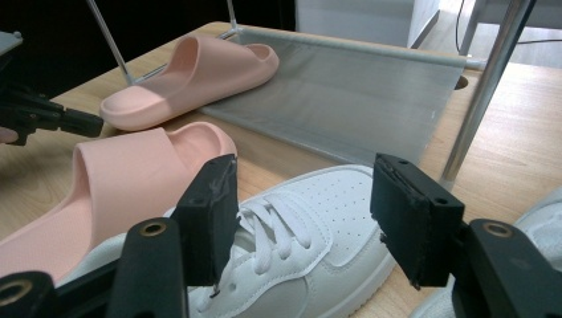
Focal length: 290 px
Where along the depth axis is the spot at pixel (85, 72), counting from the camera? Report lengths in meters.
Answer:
1.038
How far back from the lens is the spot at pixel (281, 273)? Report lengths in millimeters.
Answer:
145
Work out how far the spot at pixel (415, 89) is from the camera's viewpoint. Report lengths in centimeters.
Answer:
37.8
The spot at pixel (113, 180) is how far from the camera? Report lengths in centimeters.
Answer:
21.8
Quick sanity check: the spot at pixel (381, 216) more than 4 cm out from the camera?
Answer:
yep
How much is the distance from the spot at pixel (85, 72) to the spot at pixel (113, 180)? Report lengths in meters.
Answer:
1.057
